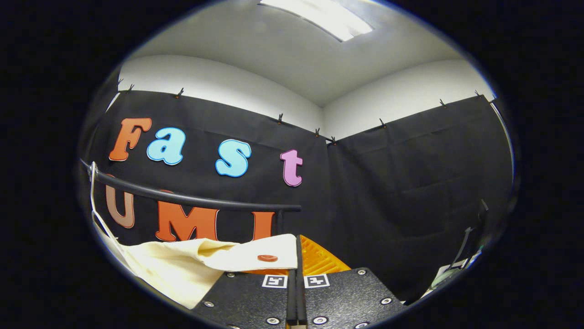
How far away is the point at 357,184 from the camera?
109.4 centimetres

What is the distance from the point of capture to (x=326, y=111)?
2566 mm

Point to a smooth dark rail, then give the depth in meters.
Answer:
[192, 199], 0.195 meters

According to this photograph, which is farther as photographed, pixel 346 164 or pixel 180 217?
pixel 346 164

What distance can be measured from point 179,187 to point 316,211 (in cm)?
94.1

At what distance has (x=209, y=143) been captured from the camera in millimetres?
732

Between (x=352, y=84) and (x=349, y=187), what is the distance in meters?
2.124

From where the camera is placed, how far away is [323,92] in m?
2.343

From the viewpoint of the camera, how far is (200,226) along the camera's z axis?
1.920 feet

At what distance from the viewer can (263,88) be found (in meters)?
1.996

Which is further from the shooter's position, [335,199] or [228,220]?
[335,199]

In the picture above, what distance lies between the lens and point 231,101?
165.8 cm

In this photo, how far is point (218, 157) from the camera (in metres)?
0.744

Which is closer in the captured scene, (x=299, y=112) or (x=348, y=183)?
(x=348, y=183)

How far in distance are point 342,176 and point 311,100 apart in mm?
2132

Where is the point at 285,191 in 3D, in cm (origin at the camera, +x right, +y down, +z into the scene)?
(-4.7, 17.5, 94.8)

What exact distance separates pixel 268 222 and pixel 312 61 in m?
2.455

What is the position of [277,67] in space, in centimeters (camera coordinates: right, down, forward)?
(-26.2, -187.3, 186.4)
